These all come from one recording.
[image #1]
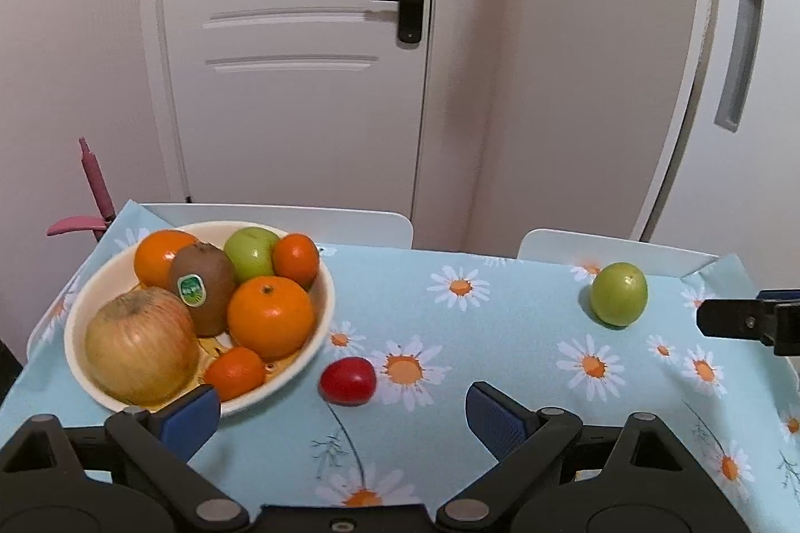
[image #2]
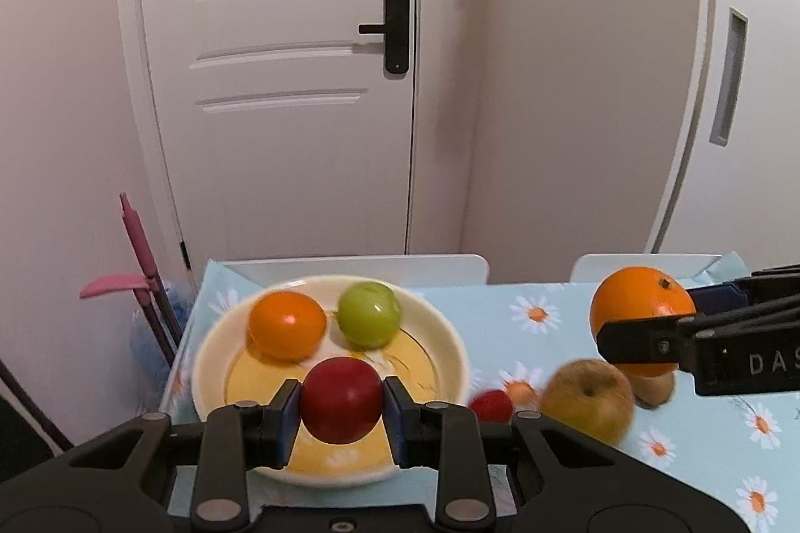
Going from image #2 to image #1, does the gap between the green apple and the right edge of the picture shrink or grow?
Shrink

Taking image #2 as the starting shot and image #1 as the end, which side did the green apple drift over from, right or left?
Left

